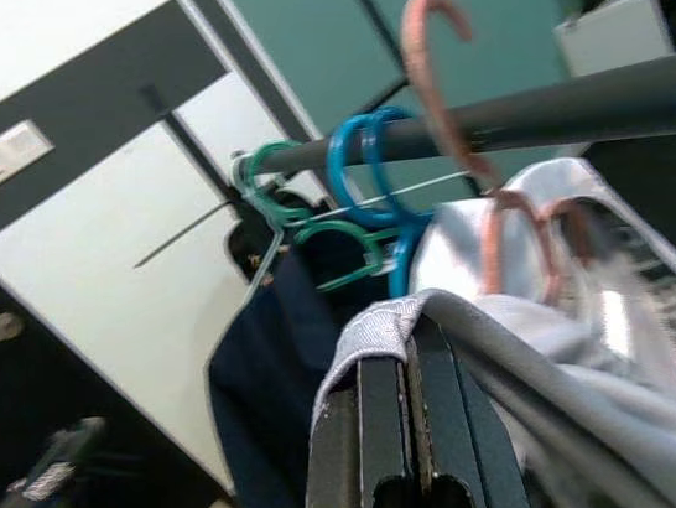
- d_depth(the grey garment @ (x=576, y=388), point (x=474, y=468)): 31 millimeters.
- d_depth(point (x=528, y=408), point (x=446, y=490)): 34 millimeters.
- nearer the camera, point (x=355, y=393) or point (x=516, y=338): Point (x=355, y=393).
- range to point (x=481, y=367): 102 millimeters.
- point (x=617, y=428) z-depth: 97 millimeters.
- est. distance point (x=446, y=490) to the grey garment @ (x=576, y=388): 47 millimeters.
